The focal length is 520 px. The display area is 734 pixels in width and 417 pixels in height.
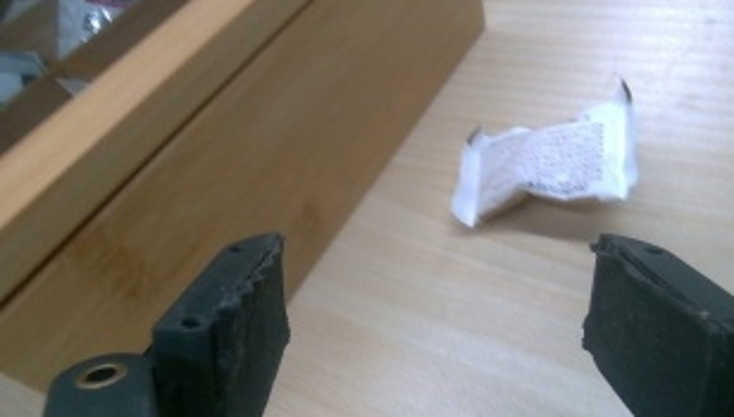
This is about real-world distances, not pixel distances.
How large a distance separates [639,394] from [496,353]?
0.070 m

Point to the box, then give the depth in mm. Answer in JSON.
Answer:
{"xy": [244, 125], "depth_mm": 148}

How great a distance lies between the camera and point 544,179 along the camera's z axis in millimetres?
163

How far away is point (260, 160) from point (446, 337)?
0.077 meters

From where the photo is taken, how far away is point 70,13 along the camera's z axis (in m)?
0.237

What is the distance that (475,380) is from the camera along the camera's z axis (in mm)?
145

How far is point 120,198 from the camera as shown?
4.87 inches

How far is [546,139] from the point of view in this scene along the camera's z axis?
17.3cm

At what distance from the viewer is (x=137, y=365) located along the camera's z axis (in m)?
0.067

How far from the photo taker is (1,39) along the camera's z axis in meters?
0.226

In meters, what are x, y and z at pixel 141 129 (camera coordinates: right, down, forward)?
(-0.052, -0.018, 0.124)

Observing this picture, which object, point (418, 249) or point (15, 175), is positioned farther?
point (418, 249)

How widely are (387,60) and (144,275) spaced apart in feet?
0.379

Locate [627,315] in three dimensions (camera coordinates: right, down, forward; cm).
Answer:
(4.4, 1.8, 8.4)

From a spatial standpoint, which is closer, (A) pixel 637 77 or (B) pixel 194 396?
(B) pixel 194 396

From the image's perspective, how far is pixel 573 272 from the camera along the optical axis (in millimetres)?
158

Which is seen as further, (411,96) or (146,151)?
(411,96)
